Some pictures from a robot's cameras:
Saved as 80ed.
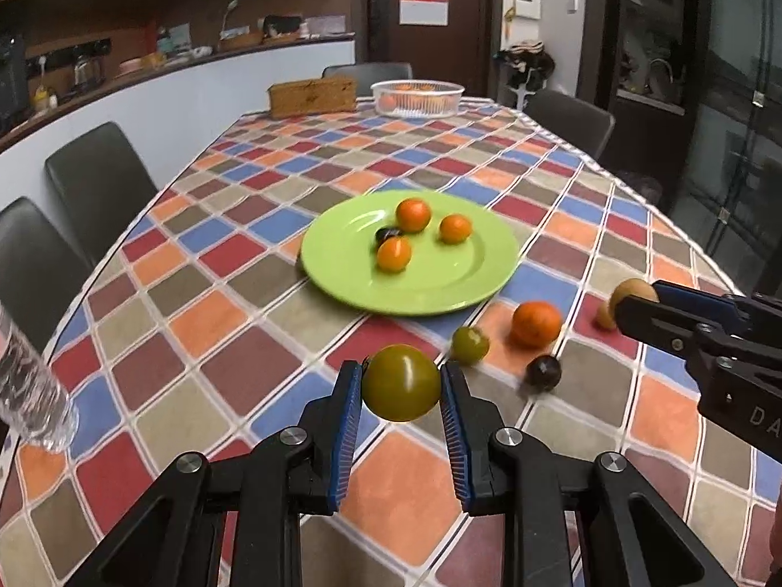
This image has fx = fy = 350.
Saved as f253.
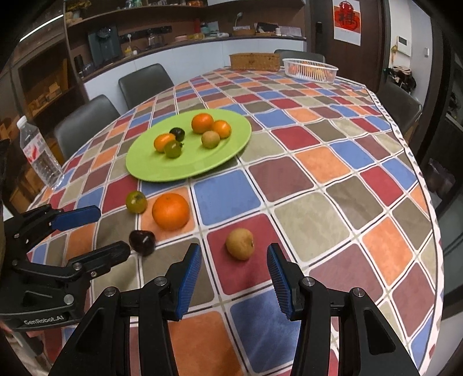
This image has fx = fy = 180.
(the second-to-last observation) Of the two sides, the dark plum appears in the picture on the right.
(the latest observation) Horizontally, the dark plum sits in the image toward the left.
